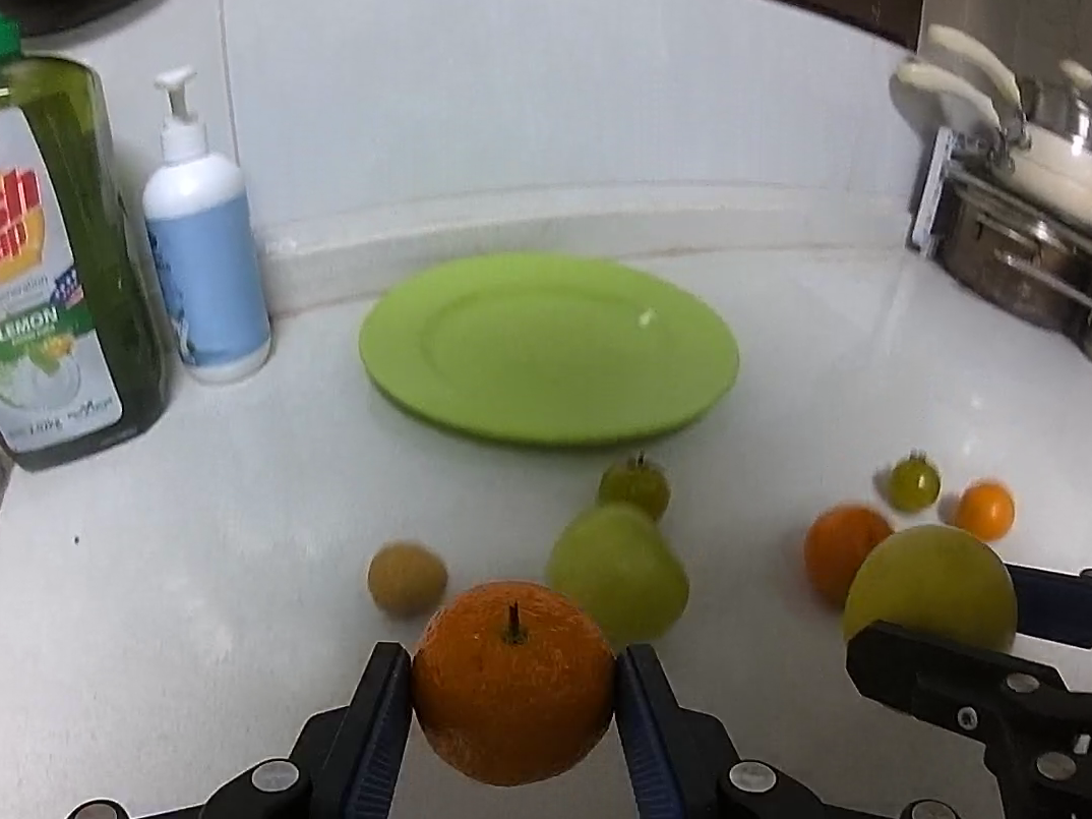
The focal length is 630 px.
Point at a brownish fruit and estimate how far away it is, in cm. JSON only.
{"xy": [510, 665], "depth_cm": 10.4}
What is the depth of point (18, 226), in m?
0.200
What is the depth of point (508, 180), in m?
0.423
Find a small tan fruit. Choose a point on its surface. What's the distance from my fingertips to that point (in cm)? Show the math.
Where the fingertips would meet: pixel (510, 663), depth ≈ 13.1 cm
Small tan fruit: pixel (404, 574), depth ≈ 21.7 cm
Ahead = object depth − fingertip depth = 21.7 − 13.1 = 8.6 cm
Right of the fingertips ≈ -3.8 cm
Down from the fingertips ≈ -0.9 cm
Straight-line distance = √(ahead² + right² + down²) = √(8.6² + (-3.8)² + (-0.9)²) = 9.4 cm
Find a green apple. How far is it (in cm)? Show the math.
Location: (612, 565)
Opposite edges: (572, 523), (674, 622)
Size in pixels = √((674 − 572)² + (622 − 523)²) = 142 px
Real size ≈ 4.8 cm
Distance from the camera = focal length × real size / size in pixels = 630 × 4.8 / 142 = 21.3 cm
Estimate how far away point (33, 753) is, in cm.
17.1
